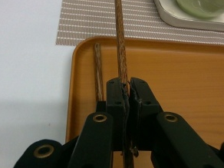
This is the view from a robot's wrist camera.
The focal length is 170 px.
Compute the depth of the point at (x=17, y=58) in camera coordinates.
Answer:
roughly 17.6 cm
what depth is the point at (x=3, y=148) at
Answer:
roughly 12.5 cm
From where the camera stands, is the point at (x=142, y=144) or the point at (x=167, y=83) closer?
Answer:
the point at (x=142, y=144)
